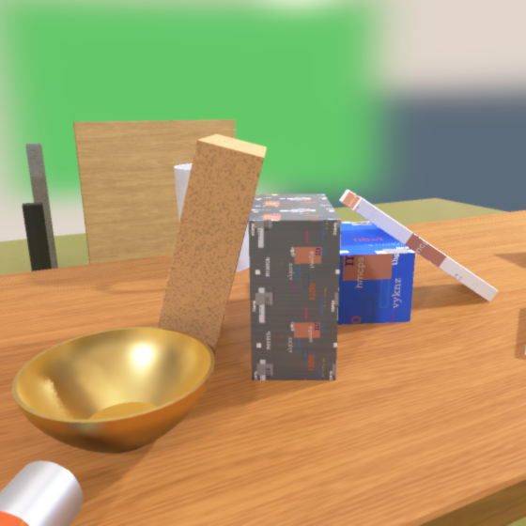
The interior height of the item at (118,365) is 1.5 inches.
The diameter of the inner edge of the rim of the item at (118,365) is 4.2 inches.
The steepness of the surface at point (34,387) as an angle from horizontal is 62°.
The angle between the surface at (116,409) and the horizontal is 1°.
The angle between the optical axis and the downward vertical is 74°.
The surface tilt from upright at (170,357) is 34°.
